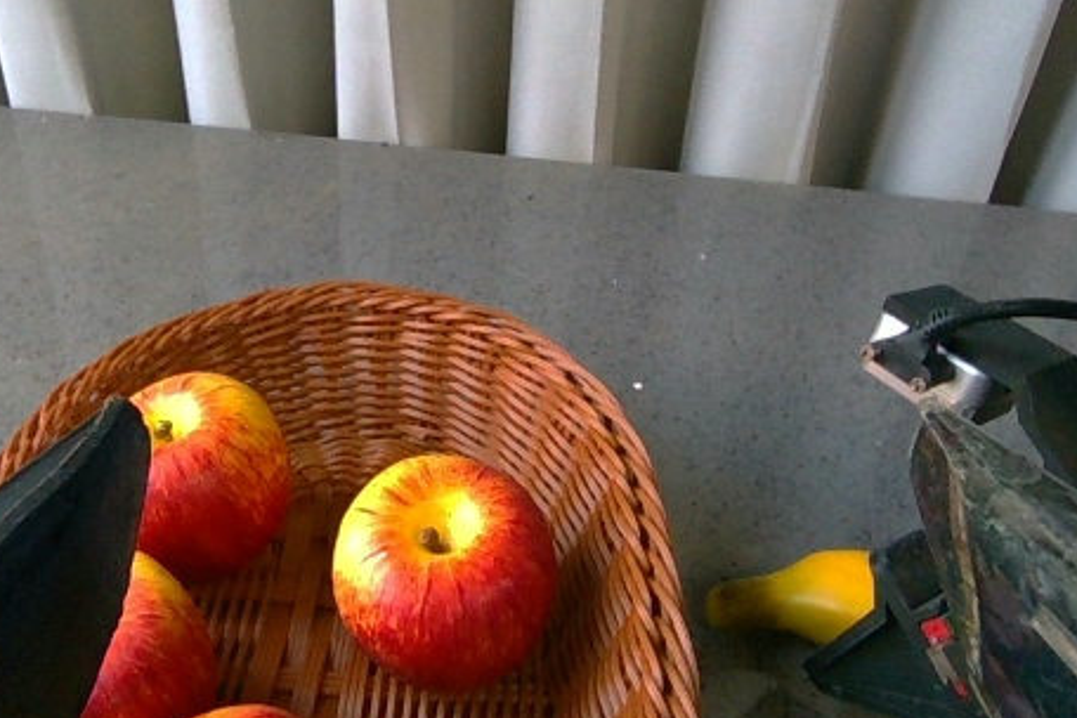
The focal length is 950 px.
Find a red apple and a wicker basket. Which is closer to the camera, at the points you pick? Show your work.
Red apple: at (445, 563), depth: about 28.2 cm
Wicker basket: at (376, 374), depth: about 41.9 cm
Depths: 28.2 < 41.9
Closer: red apple
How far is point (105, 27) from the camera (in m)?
0.724
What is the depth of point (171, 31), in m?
0.739
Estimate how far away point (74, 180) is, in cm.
66.5
